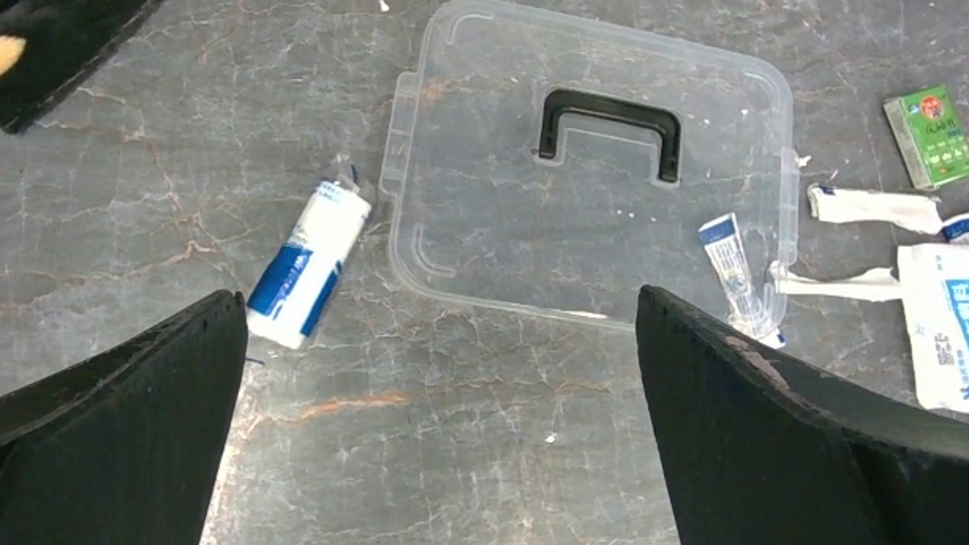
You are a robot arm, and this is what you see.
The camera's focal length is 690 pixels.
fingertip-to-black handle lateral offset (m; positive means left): -0.07
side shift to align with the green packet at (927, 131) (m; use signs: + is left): -0.29
